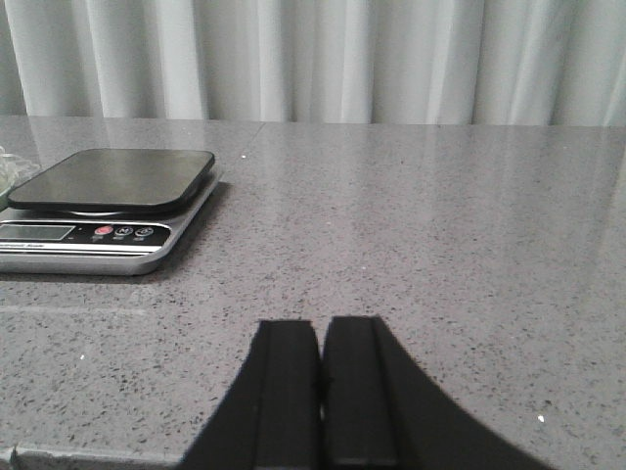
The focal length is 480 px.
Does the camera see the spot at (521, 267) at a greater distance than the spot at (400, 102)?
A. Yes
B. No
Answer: B
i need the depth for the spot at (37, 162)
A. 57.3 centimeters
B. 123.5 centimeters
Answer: A
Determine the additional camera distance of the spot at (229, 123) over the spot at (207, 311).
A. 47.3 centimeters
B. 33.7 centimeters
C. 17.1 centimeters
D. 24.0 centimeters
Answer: A
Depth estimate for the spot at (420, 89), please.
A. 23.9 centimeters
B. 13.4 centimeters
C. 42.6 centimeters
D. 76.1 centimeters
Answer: D
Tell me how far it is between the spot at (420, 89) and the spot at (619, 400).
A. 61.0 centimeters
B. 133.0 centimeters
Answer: A
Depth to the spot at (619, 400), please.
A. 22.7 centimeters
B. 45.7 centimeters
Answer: A
